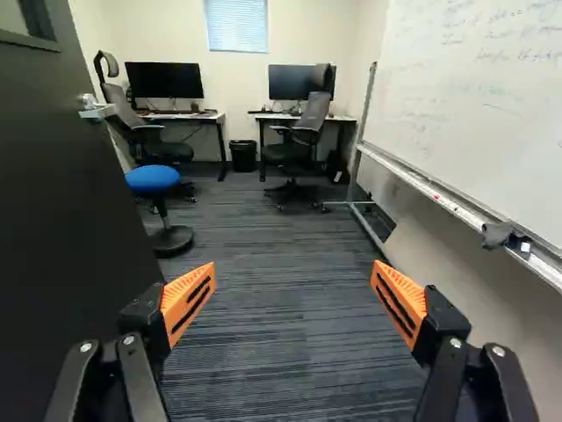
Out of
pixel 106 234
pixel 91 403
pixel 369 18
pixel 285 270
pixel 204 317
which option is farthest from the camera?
pixel 369 18

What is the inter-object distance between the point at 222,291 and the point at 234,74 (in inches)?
105.80

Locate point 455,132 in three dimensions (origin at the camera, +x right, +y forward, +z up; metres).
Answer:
(0.698, 0.858, 0.371)

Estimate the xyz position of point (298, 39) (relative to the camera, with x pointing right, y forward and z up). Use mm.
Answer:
(112, 2507, 2218)

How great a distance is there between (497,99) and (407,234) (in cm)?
84.6

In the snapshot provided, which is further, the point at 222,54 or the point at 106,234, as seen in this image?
the point at 222,54

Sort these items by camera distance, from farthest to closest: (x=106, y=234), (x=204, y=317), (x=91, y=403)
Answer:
(x=204, y=317) → (x=106, y=234) → (x=91, y=403)

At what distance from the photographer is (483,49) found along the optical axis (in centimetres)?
74.5

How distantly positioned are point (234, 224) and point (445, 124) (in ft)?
5.23

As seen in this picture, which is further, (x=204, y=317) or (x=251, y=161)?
(x=251, y=161)

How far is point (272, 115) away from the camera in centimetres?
249.9

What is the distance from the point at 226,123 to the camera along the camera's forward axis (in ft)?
9.56

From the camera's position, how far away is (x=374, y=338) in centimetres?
102.9

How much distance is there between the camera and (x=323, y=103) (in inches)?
70.70

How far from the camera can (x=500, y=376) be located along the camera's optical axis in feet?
0.28

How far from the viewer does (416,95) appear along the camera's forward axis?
1.09 m

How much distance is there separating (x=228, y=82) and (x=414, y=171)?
261.5 cm

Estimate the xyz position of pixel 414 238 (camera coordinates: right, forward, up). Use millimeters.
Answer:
(784, 1287, -111)

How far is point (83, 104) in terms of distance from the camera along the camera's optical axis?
60.5 centimetres

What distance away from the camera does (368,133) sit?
162.7 centimetres

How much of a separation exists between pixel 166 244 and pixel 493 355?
1661mm

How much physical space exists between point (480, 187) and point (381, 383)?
2.884 ft

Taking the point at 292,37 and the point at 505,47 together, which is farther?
the point at 292,37
